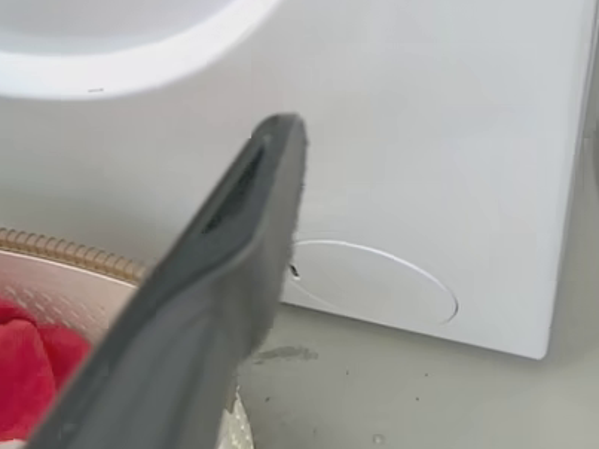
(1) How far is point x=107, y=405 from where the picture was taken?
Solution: Estimated at 7.3 cm.
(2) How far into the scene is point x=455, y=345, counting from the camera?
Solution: I'd estimate 52.7 cm.
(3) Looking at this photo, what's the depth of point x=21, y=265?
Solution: 47.3 cm from the camera.
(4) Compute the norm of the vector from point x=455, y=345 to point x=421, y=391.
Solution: Estimated: 3.9 cm.
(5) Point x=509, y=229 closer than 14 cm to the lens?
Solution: Nope.
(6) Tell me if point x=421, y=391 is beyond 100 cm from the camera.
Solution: Nope.
